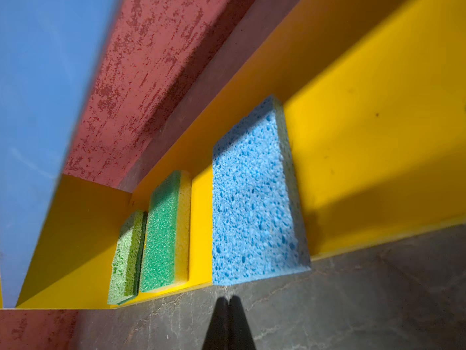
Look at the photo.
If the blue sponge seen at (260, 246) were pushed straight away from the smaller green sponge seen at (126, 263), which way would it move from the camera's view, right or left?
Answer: Right.
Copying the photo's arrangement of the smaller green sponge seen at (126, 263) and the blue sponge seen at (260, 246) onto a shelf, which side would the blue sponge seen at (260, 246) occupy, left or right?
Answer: Right.
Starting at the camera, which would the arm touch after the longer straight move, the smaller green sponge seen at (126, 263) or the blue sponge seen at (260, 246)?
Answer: The smaller green sponge.
